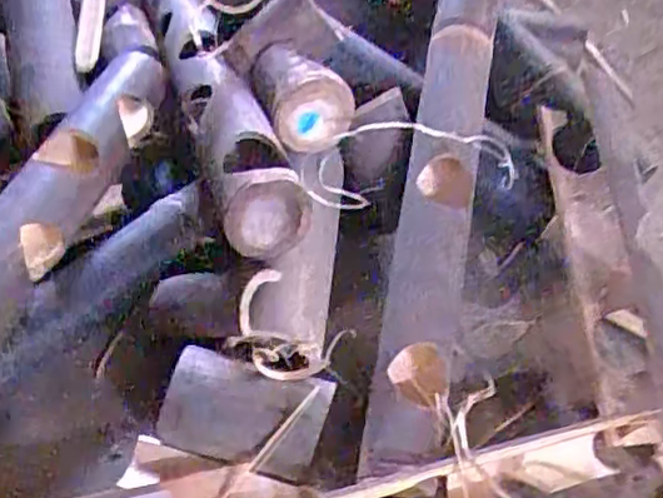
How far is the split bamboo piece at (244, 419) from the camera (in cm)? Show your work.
Opposite edges: (166, 390), (321, 434)
True size ≈ 13.2 cm
Size in the image = sqrt((321 - 166)^2 + (434 - 390)^2) = 161 px
Focal length ≈ 790 px
Depth = focal length * true size / size in the image = 790 * 13.2 / 161 = 64.8 cm
